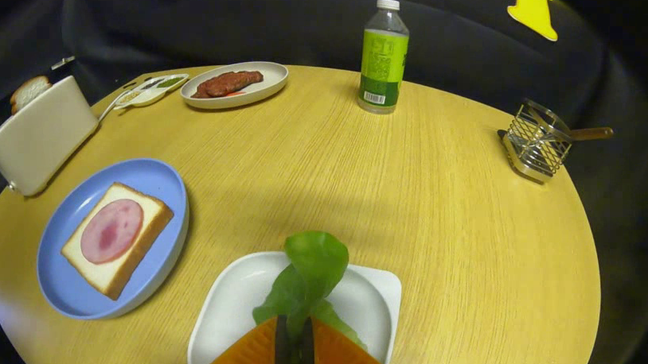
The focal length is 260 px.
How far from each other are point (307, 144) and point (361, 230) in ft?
0.48

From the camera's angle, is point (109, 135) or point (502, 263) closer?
point (502, 263)

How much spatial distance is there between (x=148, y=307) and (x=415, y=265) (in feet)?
0.78

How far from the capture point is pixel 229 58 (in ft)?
2.04

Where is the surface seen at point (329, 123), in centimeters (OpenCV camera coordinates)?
(1.0, -9.7, 36.3)

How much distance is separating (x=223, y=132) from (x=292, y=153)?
116 mm

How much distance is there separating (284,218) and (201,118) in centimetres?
26.5

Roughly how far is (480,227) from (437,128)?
201mm

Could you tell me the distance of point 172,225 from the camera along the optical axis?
213 millimetres

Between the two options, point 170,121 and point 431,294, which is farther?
point 170,121

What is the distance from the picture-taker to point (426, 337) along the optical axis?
0.516 feet

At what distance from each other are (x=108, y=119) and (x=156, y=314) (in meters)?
0.51

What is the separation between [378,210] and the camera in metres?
0.25

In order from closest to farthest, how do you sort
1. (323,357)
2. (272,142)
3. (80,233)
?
(323,357), (80,233), (272,142)

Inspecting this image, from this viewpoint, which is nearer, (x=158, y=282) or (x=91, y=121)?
(x=158, y=282)

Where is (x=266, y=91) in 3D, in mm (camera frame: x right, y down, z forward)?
(-87, -171, 394)

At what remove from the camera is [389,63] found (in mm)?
320

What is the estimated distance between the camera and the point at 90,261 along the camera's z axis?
0.15 m

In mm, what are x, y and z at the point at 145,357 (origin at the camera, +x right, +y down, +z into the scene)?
(-144, 158, 125)

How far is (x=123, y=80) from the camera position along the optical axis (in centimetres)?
71.6

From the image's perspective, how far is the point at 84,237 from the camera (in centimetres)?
16.9

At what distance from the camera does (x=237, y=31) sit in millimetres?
548

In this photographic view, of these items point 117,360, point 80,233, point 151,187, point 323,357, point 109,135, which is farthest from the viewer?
point 109,135
